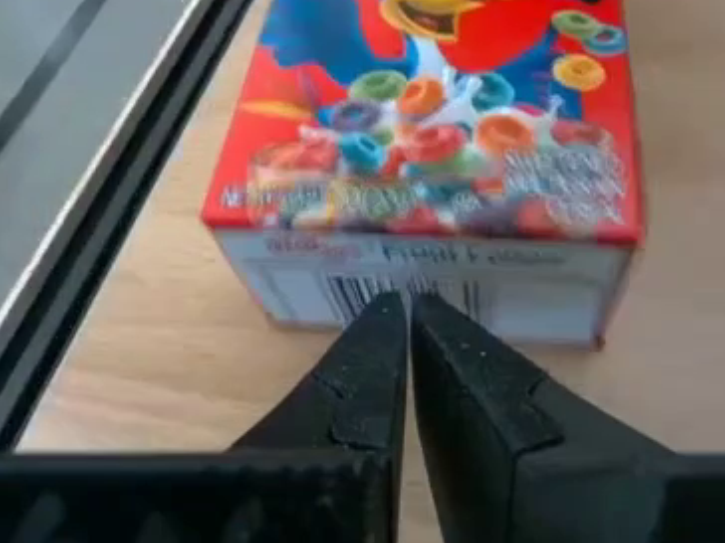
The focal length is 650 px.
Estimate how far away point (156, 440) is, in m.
0.133
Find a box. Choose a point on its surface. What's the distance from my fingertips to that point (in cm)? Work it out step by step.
Where the fingertips would meet: at (408, 319), depth ~ 11.0 cm
Box: at (429, 170), depth ~ 10.8 cm
Ahead = object depth - fingertip depth = 10.8 - 11.0 = -0.2 cm
Right of the fingertips ~ 0.3 cm
Down from the fingertips ~ -2.5 cm
Total distance = sqrt(ahead**2 + right**2 + down**2) = sqrt((-0.2)**2 + 0.3**2 + (-2.5)**2) = 2.5 cm
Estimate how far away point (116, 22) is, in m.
1.688
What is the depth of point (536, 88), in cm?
11.3
